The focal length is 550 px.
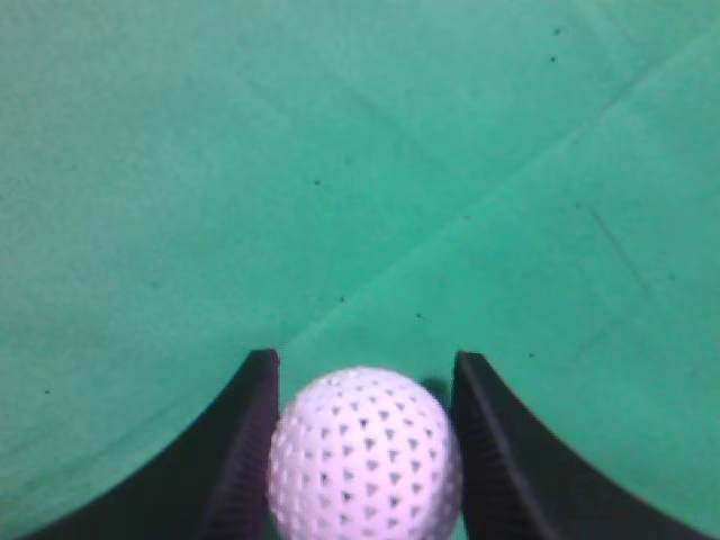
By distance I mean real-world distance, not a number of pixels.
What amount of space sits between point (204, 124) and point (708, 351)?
0.472 feet

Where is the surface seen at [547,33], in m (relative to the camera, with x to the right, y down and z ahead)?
(0.045, -0.052, 0.133)

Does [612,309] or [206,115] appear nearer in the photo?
[206,115]

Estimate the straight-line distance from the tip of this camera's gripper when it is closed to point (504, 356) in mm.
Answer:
42

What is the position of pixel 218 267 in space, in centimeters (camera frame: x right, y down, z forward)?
(-3.3, 0.4, 13.0)

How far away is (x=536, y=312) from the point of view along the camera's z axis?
14.3cm

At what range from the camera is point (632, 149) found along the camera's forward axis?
0.140 metres

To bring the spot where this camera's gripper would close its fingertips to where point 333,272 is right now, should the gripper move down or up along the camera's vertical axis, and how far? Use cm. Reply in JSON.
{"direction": "up", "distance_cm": 2.7}

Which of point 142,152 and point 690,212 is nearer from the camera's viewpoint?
point 142,152

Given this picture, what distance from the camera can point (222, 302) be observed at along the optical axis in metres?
0.131

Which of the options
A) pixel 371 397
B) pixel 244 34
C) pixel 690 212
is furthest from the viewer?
pixel 690 212

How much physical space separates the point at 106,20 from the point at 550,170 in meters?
0.107

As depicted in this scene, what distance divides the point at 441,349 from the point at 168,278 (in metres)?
0.069

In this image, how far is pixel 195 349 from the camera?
131mm

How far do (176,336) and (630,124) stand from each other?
123mm

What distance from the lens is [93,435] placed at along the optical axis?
0.131 meters

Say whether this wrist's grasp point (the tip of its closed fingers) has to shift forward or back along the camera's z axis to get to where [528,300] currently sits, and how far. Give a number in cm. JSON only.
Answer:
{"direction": "forward", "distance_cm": 2.1}

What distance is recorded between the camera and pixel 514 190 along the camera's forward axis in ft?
0.451

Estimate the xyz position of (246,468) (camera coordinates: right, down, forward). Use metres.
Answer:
(-0.017, 0.033, 0.084)

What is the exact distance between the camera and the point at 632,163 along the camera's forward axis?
0.141 m

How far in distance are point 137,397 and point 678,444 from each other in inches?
5.67

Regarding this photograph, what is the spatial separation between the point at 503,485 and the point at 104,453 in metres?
0.098

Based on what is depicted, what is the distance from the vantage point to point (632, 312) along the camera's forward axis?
0.147 metres

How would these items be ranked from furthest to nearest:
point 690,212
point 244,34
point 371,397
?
point 690,212
point 244,34
point 371,397

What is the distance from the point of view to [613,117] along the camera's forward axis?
0.139 m

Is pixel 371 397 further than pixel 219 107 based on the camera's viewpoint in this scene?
No

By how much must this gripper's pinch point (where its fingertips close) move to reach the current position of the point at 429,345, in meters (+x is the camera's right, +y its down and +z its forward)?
(0.015, -0.008, 0.019)
